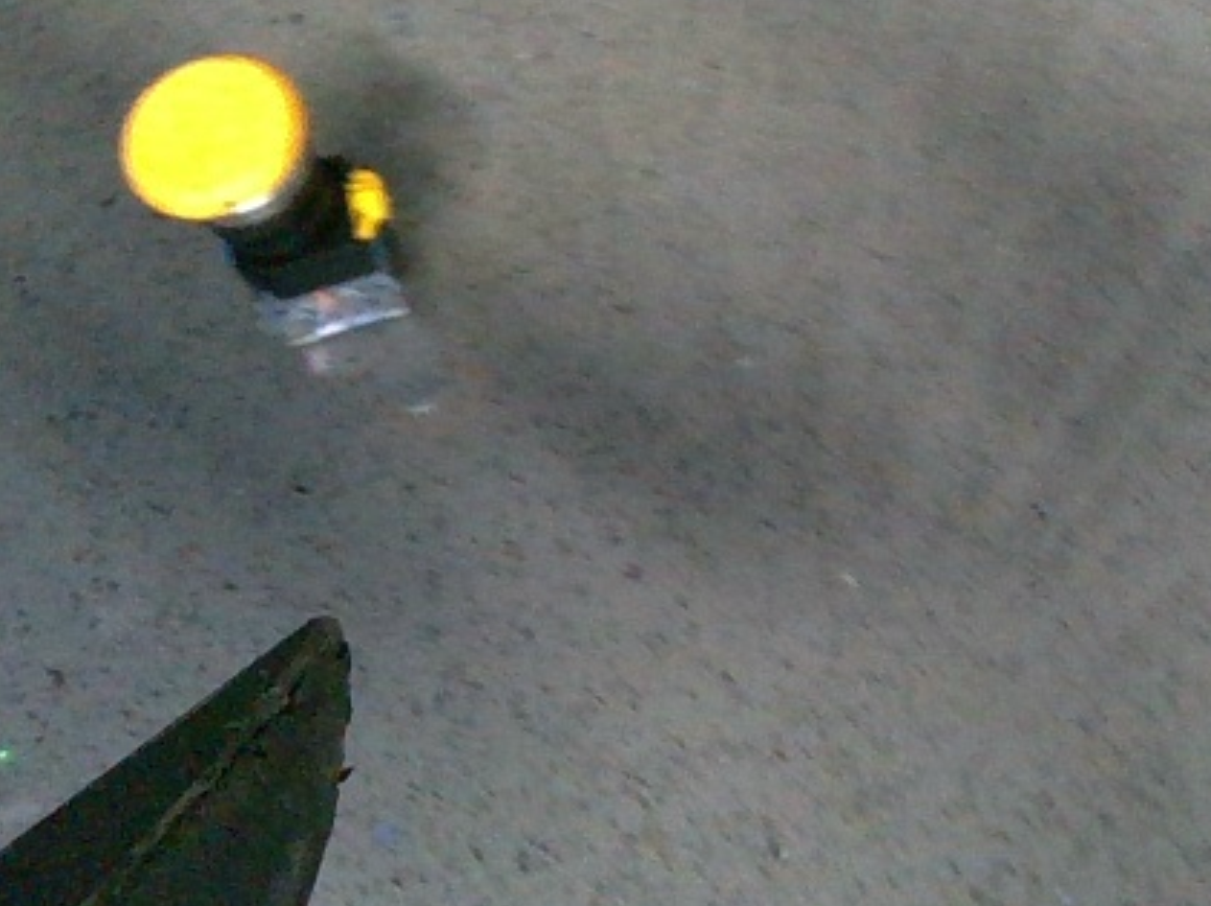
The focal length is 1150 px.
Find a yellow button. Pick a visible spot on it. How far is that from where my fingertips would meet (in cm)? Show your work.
Where the fingertips would meet: pixel (821, 659), depth ≈ 10.0 cm
Yellow button: pixel (217, 136), depth ≈ 23.8 cm
Forward = object depth - fingertip depth = 23.8 - 10.0 = 13.8 cm
Right of the fingertips ≈ -11.5 cm
Down from the fingertips ≈ -7.8 cm
Total distance = √(forward² + right² + down²) = √(13.8² + (-11.5)² + (-7.8)²) = 19.6 cm
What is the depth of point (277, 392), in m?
0.292
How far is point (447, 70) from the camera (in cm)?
32.7
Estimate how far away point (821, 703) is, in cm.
25.7
